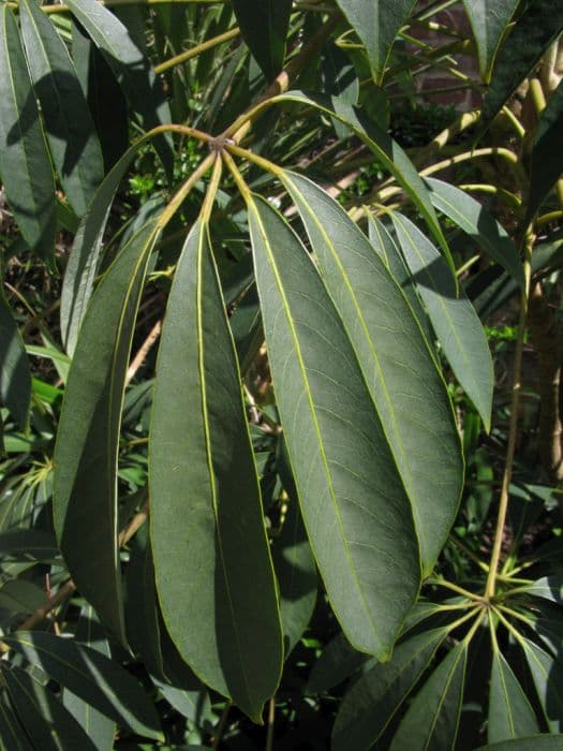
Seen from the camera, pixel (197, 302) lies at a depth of 44.4 cm.
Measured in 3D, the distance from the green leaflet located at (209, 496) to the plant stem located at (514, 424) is 26.4 cm.
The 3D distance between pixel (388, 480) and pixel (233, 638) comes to 8.3 cm.
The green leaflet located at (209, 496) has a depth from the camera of 42.9 cm.
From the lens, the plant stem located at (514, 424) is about 64.0 cm away.
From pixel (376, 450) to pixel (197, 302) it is 8.9 cm.
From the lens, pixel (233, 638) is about 42.9 cm away.
